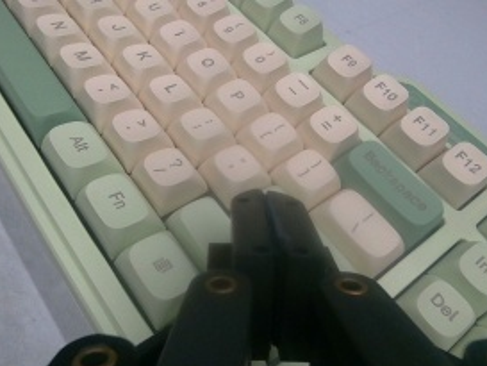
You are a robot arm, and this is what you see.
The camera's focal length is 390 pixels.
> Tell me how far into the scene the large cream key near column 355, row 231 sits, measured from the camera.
That's 11.4 cm.
